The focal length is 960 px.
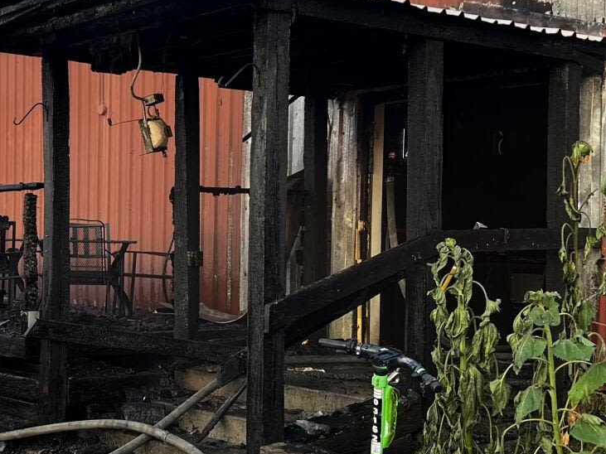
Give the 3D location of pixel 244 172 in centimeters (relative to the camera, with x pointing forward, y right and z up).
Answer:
(969, -59, 54)

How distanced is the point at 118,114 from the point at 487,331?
706 centimetres

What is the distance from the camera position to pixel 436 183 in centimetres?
613

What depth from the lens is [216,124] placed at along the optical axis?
10085mm

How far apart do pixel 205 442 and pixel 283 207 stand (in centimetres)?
173

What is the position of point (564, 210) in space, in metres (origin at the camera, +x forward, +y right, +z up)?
(7.17, 1.80, 0.11)

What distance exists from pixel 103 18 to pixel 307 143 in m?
3.36

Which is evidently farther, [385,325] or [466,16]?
[385,325]

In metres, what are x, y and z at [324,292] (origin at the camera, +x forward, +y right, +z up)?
(5.54, 0.11, -0.38)

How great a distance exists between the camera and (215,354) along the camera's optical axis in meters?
6.01

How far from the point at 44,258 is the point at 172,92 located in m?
3.78

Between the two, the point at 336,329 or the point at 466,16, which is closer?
the point at 466,16

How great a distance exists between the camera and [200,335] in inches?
291

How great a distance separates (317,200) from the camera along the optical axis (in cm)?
907

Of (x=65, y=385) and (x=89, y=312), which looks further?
(x=89, y=312)

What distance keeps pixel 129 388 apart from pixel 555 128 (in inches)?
145

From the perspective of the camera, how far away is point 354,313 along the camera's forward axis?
28.6 feet

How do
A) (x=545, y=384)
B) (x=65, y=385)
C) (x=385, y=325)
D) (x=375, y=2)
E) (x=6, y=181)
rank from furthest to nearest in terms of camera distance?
(x=6, y=181)
(x=385, y=325)
(x=65, y=385)
(x=375, y=2)
(x=545, y=384)

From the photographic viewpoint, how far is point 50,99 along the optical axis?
6988 mm

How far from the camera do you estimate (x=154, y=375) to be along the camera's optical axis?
24.9 ft

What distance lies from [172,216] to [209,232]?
0.67 meters

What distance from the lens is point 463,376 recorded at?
4.79 meters

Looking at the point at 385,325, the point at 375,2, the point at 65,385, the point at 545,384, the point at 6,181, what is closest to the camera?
the point at 545,384
